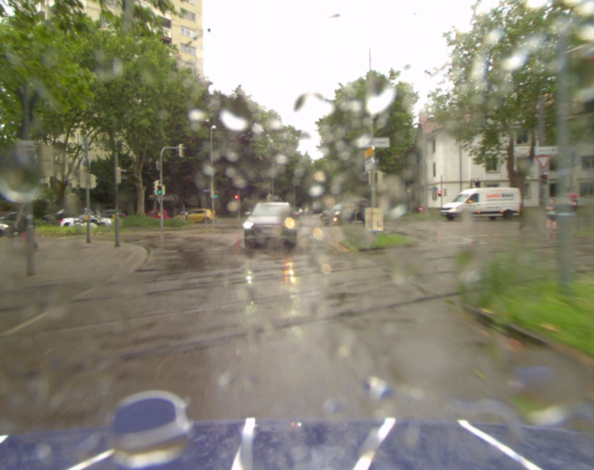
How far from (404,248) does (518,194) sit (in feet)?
80.3

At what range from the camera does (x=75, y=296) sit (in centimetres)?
757

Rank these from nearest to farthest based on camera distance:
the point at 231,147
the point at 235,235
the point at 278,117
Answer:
the point at 235,235, the point at 231,147, the point at 278,117

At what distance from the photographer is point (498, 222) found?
113 feet

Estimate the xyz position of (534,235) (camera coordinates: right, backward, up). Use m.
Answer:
(3.11, -5.93, 0.02)

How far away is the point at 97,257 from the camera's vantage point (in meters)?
13.0

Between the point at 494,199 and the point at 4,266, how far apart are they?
3308 centimetres

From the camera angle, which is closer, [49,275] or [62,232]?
[49,275]

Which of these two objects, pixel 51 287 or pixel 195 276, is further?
pixel 195 276

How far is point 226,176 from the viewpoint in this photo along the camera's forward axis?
4976cm

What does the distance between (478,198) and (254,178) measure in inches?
1108

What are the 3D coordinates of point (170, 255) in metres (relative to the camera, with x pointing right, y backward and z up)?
(-4.26, -13.43, -0.66)

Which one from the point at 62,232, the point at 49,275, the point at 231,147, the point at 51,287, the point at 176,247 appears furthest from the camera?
the point at 231,147

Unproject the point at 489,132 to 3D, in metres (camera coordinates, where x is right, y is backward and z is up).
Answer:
(17.47, -40.18, 9.58)

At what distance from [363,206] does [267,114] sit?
132ft

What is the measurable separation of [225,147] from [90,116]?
21.0m

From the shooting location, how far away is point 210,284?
349 inches

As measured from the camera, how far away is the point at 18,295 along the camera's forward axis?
767 cm

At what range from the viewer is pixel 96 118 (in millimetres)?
30459

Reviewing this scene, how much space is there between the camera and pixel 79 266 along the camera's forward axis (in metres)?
11.1

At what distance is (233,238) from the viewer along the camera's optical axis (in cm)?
1924

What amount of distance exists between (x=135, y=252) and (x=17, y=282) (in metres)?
5.16

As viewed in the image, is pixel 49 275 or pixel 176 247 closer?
pixel 49 275
